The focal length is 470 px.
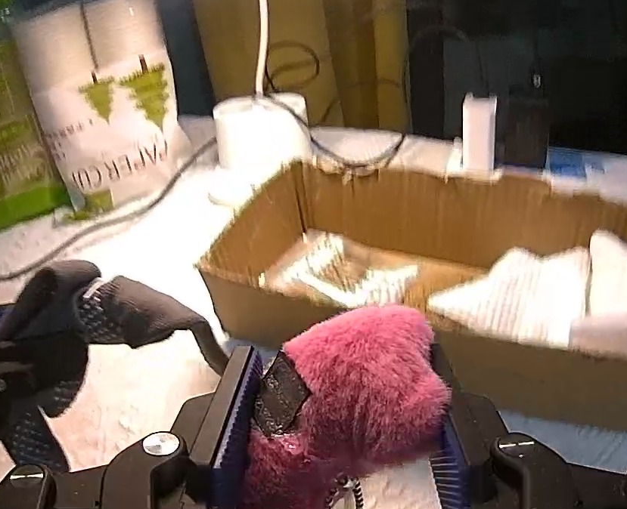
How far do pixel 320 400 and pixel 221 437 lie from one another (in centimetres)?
2.3

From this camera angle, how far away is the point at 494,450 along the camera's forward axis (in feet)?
0.248

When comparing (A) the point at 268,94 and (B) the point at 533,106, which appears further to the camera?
(A) the point at 268,94

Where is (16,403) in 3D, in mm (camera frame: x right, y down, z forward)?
(-109, 56, 140)

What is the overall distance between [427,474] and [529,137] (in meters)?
0.286

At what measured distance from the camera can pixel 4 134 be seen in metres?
0.393

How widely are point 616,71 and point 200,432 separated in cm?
85.9

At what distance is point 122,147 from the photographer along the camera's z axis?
413 mm

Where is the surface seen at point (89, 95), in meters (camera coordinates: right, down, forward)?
(-0.209, -0.144, 0.379)

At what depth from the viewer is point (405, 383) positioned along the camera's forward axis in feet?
0.307

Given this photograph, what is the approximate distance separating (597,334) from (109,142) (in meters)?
0.419

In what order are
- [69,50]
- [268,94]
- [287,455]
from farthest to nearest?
[268,94]
[69,50]
[287,455]

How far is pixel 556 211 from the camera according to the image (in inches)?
10.44

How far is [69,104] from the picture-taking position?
374 millimetres

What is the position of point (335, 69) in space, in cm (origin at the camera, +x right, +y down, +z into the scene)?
(2.9, -26.0, 62.1)

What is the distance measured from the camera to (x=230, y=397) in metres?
0.097

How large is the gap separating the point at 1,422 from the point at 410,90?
0.629m

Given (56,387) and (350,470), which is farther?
(56,387)

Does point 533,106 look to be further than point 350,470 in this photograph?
Yes

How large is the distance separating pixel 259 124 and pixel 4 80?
0.883 feet

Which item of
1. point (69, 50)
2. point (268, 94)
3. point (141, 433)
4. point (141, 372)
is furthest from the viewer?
point (268, 94)

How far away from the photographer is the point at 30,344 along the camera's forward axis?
0.145 m

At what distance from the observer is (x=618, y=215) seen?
0.807 feet
